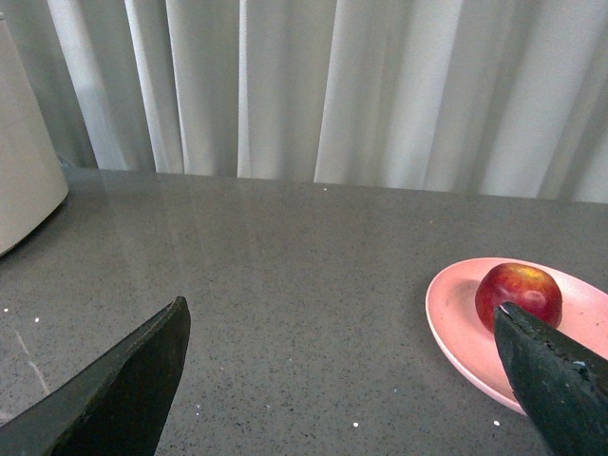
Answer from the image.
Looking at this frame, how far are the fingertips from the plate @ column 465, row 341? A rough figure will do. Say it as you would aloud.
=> Three hundred fifty-three millimetres.
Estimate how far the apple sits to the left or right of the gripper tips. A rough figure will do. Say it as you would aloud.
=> Right by two hundred fifteen millimetres.
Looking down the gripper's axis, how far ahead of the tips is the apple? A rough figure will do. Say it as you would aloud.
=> Two hundred twenty-five millimetres.
